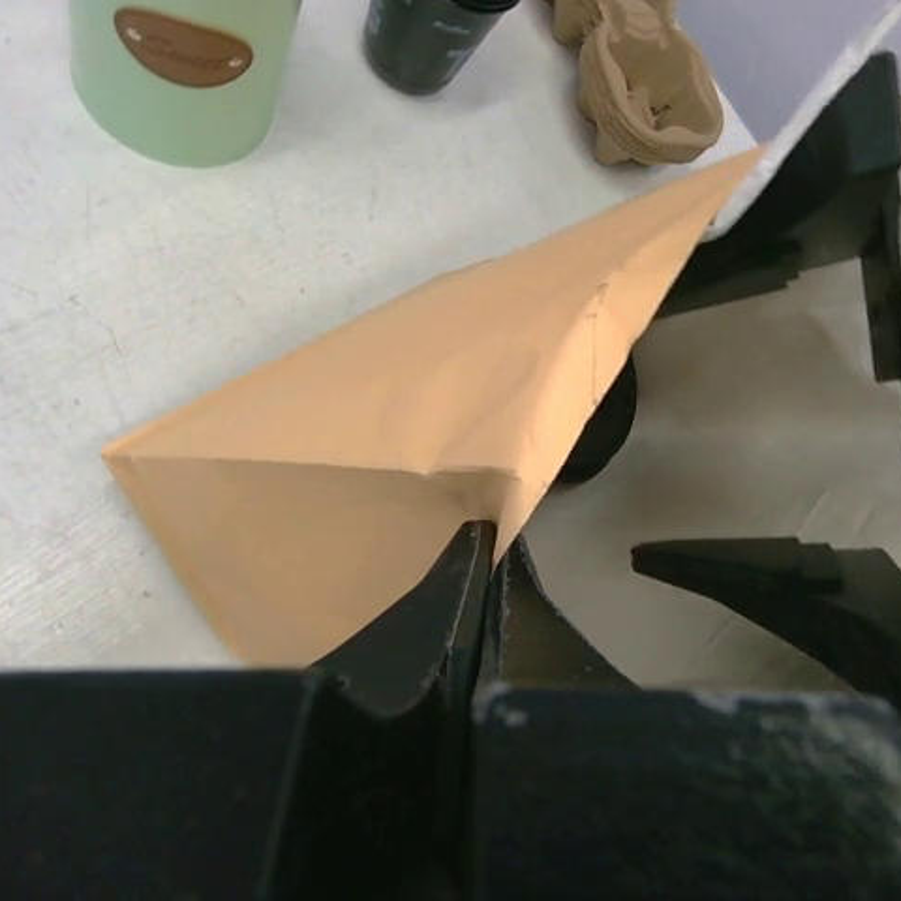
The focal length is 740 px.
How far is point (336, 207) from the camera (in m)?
0.449
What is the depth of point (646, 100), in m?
0.571
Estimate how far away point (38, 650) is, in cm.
32.2
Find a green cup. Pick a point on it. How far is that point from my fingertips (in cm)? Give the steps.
Where the fingertips would meet: pixel (493, 544), depth: about 14.9 cm
Green cup: pixel (177, 76), depth: about 34.7 cm
Forward = object depth - fingertip depth = 34.7 - 14.9 = 19.8 cm
Right of the fingertips: about -15.7 cm
Down from the fingertips: about -19.9 cm
Straight-line distance = sqrt(forward^2 + right^2 + down^2) = sqrt(19.8^2 + (-15.7)^2 + (-19.9)^2) = 32.2 cm
